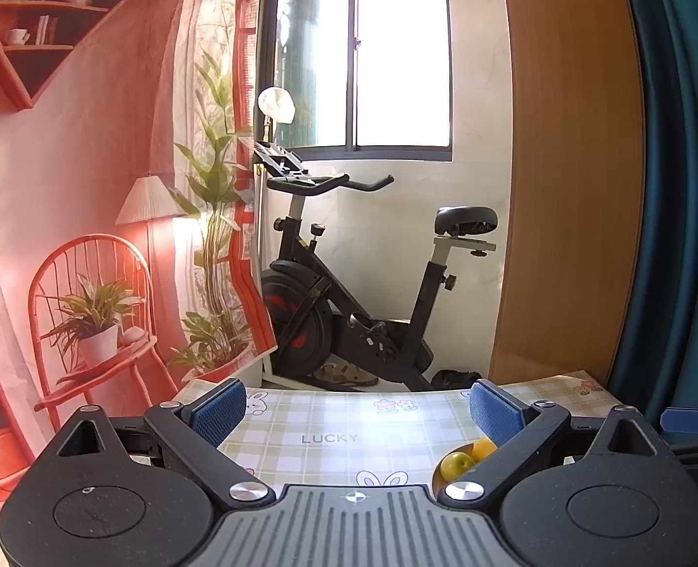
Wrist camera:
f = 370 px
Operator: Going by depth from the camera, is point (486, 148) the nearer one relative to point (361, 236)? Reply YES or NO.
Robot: YES.
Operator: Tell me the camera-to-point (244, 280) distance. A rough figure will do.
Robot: 1.3 m.
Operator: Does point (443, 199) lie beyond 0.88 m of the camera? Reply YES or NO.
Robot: YES.
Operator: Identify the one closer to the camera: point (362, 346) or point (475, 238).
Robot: Point (475, 238).
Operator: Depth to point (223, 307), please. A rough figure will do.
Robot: 1.3 m.
